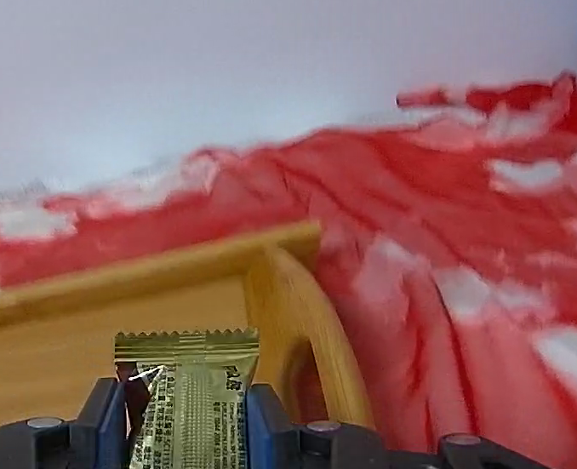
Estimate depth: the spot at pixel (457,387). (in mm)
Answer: 232 millimetres.
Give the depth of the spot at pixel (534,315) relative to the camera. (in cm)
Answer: 26.6 centimetres.
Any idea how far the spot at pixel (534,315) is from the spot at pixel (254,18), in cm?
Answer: 34.7 centimetres.
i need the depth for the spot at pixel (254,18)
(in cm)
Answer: 50.5 centimetres.
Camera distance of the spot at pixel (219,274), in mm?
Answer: 315 millimetres.
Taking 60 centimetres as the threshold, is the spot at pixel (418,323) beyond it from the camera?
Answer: Nope.
